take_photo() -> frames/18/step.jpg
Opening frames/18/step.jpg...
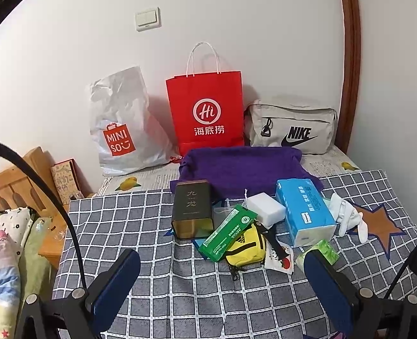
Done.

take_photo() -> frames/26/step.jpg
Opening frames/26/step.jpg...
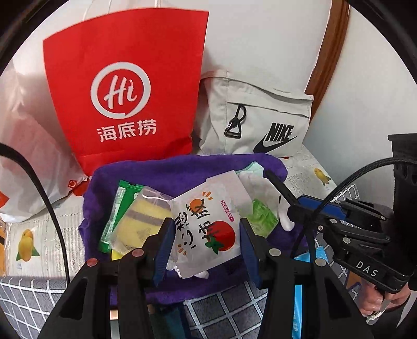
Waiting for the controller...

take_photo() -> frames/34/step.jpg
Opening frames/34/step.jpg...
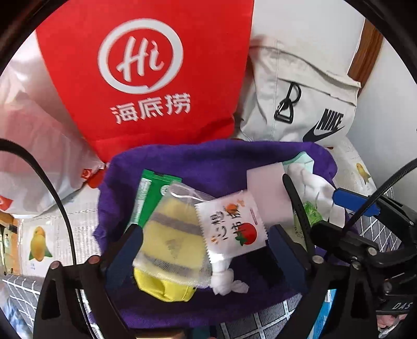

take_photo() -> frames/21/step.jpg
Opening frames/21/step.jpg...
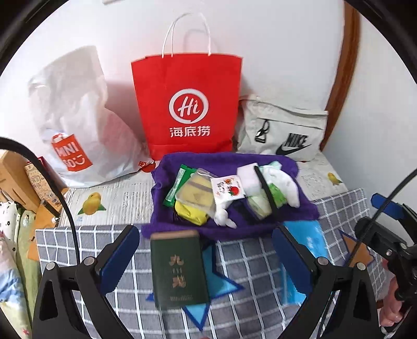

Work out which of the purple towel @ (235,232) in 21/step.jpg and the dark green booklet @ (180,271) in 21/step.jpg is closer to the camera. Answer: the dark green booklet
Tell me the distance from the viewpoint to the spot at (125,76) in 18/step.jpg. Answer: 45.8cm
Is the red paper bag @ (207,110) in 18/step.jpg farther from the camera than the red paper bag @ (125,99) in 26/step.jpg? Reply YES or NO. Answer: YES
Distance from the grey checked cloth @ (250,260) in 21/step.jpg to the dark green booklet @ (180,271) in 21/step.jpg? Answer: 14.1cm
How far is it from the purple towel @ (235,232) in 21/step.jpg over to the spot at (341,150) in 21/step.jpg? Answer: 65.3cm
